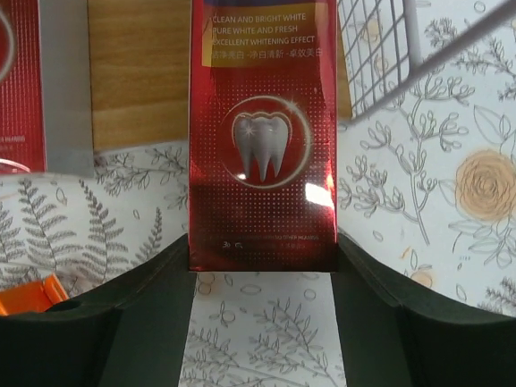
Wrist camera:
To line the gripper up with the wooden board @ (139, 17), it needs to move 6.1 cm left.
Projected onto the approach axis, the distance from the fingertips to the wooden board @ (139, 17) comes to 9.2 cm.
